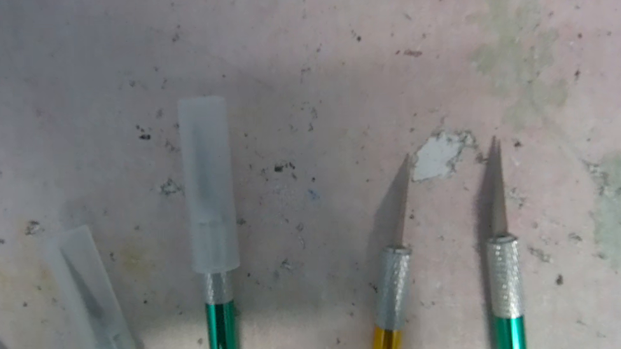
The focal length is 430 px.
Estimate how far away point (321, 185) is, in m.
0.11
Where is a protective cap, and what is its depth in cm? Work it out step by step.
Position in the image: (74, 260)
Opposite edges: (69, 318), (117, 299)
Size in the image = √((117 − 69)² + (318 − 299)²) = 52 px
Real size ≈ 1.3 cm
Depth = focal length × real size ÷ size in the image = 430 × 1.3 ÷ 52 = 10.8 cm
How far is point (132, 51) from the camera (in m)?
0.10
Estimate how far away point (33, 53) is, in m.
0.10
